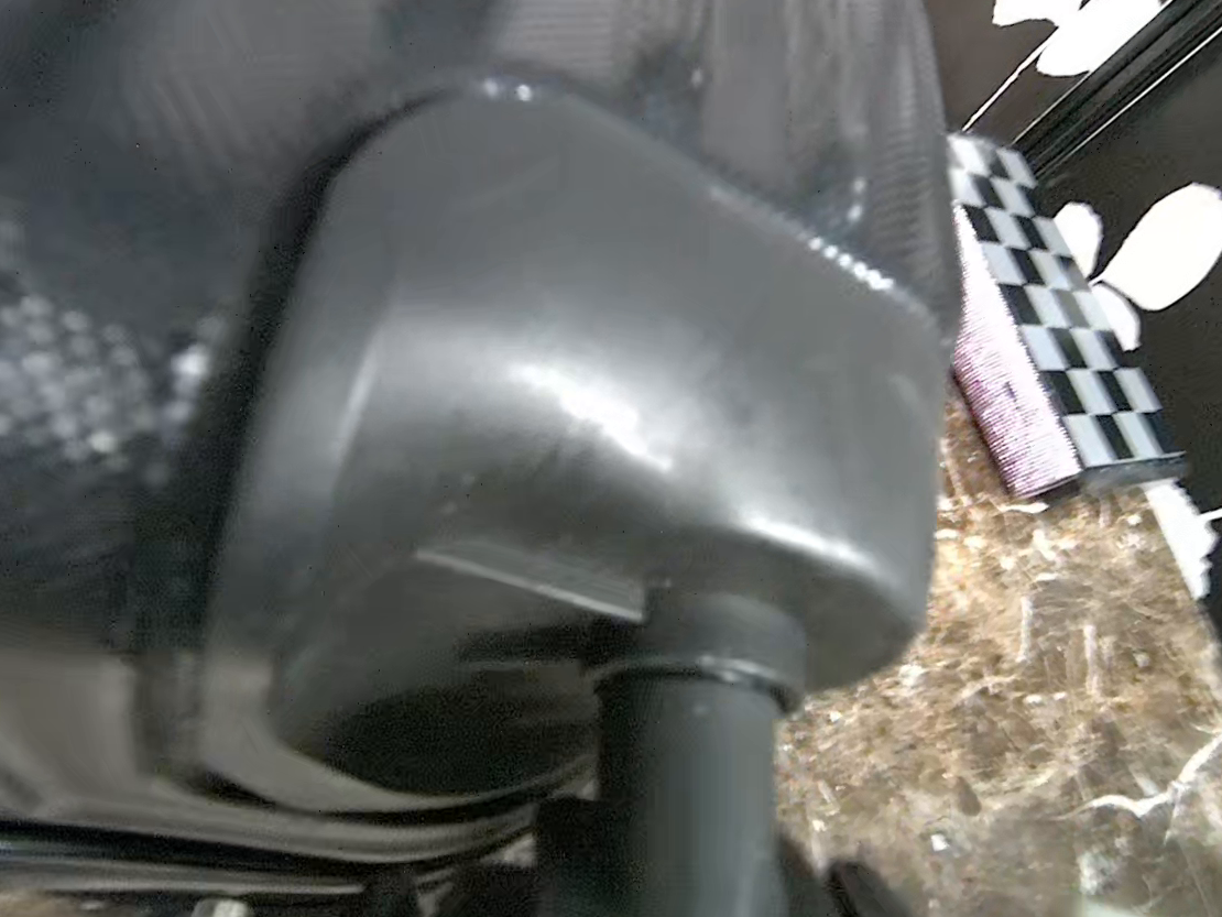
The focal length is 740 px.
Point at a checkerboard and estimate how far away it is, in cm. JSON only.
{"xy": [1094, 381], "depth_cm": 50.7}
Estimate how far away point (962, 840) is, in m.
0.336
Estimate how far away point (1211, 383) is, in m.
0.548
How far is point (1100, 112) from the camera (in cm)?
60.6
